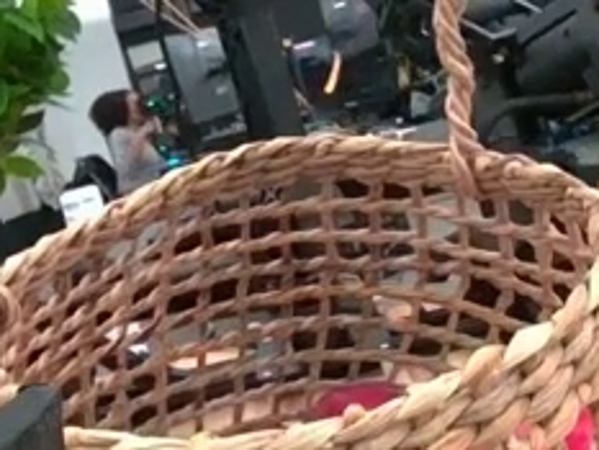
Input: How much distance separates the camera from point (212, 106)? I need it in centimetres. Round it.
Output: approximately 380 centimetres
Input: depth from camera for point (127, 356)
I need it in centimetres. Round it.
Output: approximately 42 centimetres
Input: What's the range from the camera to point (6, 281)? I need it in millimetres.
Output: approximately 339 millimetres
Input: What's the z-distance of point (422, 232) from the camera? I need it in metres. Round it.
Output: approximately 0.46 metres
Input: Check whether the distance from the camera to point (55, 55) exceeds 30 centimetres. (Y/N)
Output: Y
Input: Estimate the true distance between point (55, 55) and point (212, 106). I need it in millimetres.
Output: approximately 3213 millimetres
